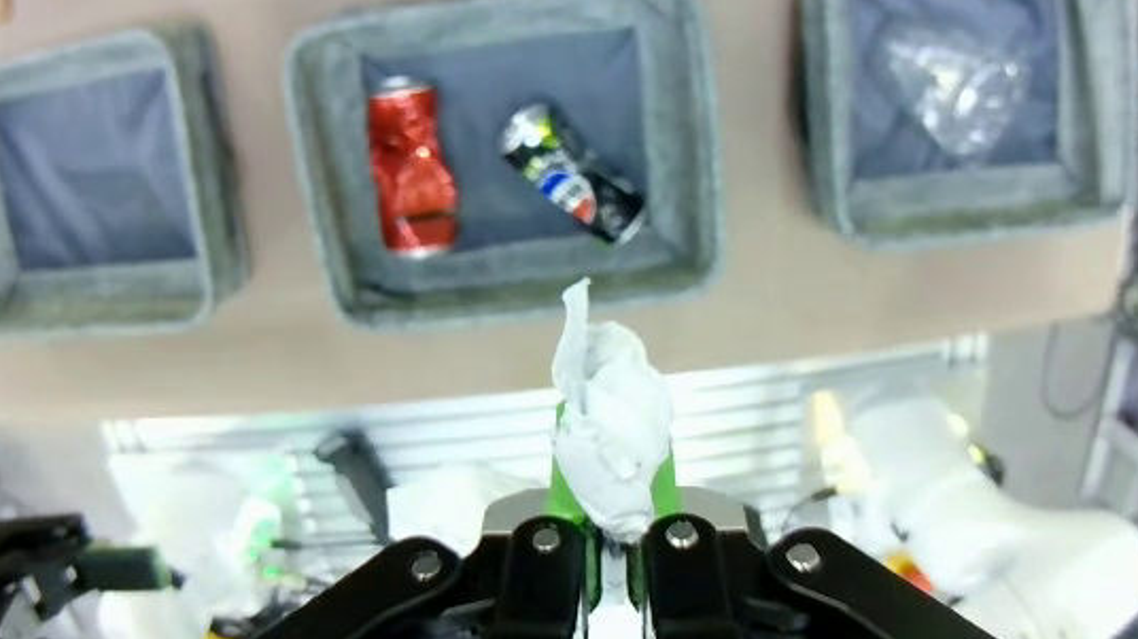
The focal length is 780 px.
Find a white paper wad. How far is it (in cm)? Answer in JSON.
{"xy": [604, 408], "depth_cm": 12.4}
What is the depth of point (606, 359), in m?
0.132
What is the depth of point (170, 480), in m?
0.816
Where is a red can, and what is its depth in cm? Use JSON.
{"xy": [410, 164], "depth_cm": 54.9}
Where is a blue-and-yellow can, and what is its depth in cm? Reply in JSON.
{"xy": [572, 175], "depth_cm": 55.5}
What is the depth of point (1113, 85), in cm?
51.6
